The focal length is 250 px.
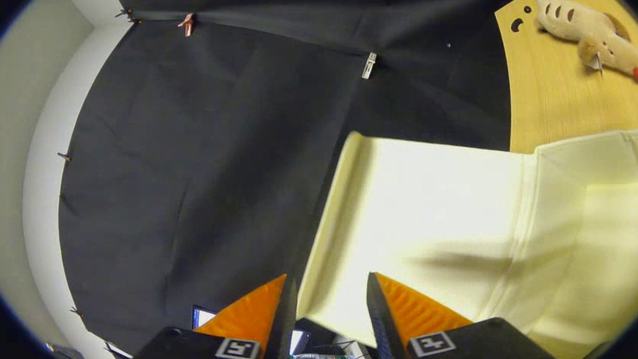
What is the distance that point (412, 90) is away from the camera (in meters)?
0.767

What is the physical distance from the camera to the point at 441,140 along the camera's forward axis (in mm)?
755

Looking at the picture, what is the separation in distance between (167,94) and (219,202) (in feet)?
1.627

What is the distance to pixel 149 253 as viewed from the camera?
0.678 m

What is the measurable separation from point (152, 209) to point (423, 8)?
1.139 meters

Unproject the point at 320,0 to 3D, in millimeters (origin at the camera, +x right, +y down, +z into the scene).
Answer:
(-5, -668, 615)

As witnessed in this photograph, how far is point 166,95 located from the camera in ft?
2.427

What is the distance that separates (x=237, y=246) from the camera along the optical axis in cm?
70.8

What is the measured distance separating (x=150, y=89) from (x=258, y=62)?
443 mm

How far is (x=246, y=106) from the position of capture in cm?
74.8

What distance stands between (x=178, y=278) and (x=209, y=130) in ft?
1.862

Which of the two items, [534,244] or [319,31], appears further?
[319,31]

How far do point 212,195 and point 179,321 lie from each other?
1.849 feet

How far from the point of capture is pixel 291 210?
72.9 cm

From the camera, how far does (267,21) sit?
73.2 cm

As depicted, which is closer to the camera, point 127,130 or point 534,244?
point 534,244

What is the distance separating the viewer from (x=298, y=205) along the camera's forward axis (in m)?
0.731

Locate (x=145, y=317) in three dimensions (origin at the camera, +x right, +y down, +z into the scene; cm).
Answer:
(-67.4, 60.5, 63.6)

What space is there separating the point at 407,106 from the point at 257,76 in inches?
20.35

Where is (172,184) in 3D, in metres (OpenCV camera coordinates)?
(-0.475, 0.020, 0.713)
